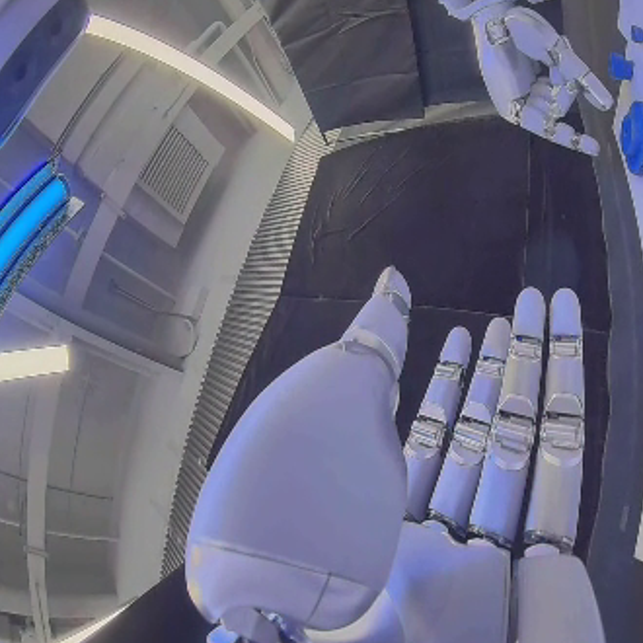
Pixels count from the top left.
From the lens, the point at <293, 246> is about 55 inches away.
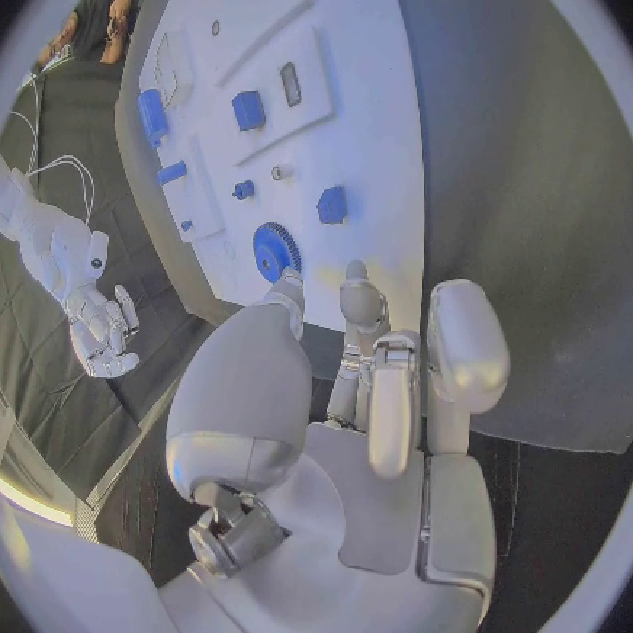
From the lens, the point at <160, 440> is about 31 inches away.
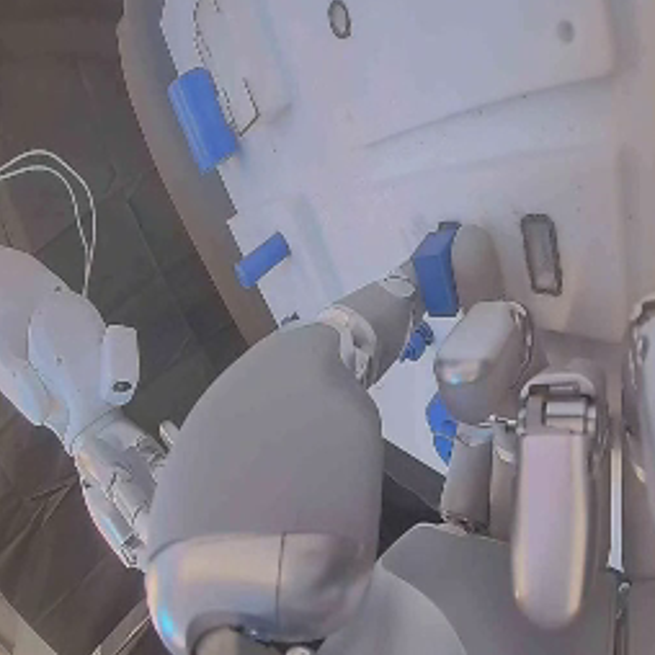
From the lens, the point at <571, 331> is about 4 inches away.
